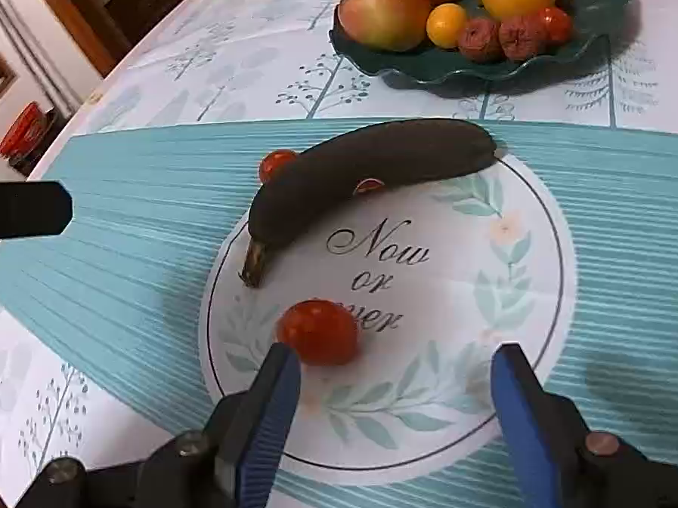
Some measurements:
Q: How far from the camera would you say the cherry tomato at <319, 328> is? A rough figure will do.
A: 0.20 metres
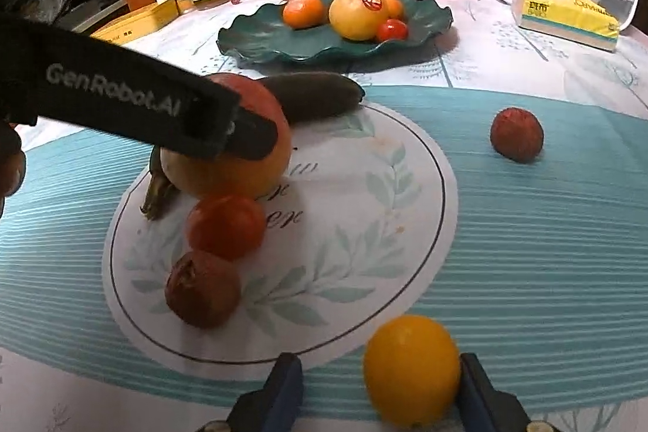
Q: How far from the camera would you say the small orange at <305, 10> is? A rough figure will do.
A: 0.31 metres
